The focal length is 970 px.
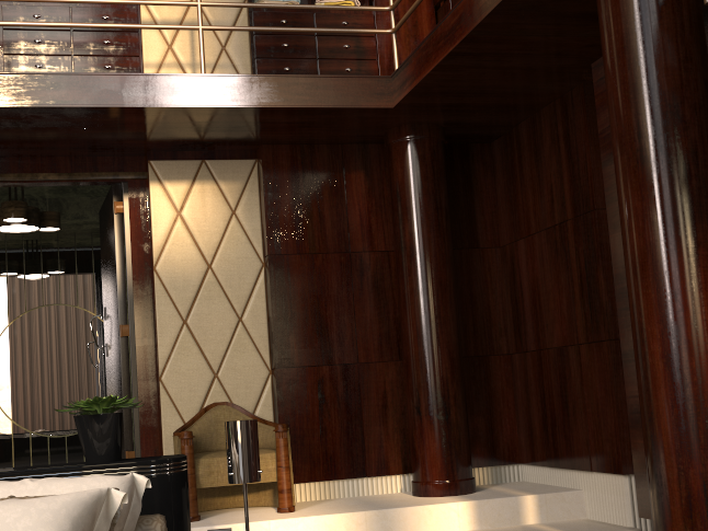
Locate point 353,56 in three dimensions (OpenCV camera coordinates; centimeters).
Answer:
(-1, -121, 568)

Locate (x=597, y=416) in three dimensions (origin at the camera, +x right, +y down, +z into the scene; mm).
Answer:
(1142, 711, 4609)

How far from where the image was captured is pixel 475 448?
17.6 feet

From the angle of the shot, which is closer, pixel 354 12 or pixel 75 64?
pixel 75 64

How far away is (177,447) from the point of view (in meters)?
4.57

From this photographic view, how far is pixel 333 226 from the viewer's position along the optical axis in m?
5.33

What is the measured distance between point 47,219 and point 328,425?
220 cm

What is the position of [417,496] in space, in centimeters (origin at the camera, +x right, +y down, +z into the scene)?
(32, 118, 496)

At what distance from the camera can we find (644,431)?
9.81 feet

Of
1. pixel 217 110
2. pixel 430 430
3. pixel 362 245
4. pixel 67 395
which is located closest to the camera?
pixel 217 110

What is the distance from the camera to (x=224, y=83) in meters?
4.60

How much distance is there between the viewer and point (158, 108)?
4519 millimetres

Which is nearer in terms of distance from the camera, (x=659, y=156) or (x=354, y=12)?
(x=659, y=156)

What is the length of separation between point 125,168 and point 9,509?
3.42 m

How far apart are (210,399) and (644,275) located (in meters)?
2.76

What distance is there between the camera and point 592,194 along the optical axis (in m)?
4.60

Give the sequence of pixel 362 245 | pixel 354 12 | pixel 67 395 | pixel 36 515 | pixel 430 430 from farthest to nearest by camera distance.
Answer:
1. pixel 67 395
2. pixel 354 12
3. pixel 362 245
4. pixel 430 430
5. pixel 36 515

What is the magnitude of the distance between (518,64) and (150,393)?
8.30 ft

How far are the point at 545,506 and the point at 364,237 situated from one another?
5.59ft

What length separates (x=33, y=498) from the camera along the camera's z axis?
2.14 metres

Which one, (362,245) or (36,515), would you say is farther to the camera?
(362,245)

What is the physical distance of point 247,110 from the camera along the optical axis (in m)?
4.65

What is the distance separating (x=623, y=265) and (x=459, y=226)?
5.95 ft
